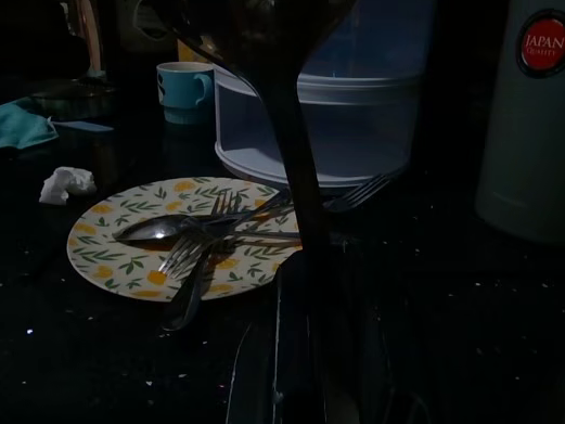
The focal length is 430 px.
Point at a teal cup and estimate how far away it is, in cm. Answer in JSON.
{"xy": [183, 81], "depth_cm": 60.1}
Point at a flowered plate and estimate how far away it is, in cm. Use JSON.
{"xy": [124, 270], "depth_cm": 30.8}
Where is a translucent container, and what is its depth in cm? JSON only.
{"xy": [341, 103], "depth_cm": 39.1}
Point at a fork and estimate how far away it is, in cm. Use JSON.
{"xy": [196, 243], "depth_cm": 33.4}
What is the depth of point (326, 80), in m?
0.386
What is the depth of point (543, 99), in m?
0.321
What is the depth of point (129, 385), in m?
0.225
